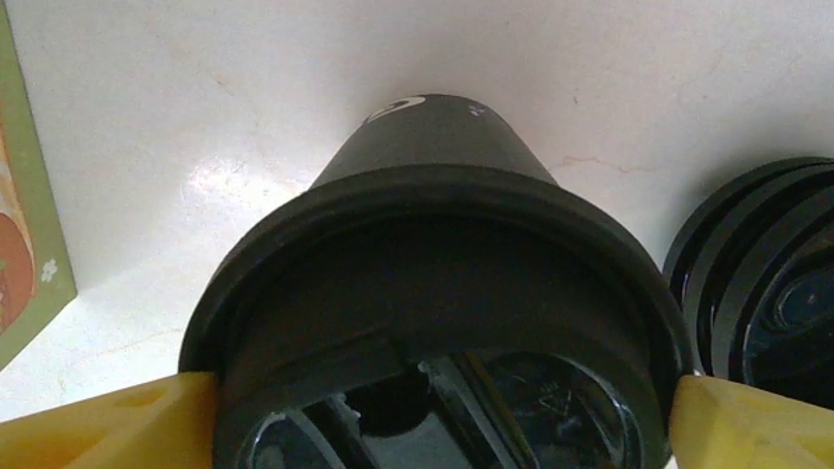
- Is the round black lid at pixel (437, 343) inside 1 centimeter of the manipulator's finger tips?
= no
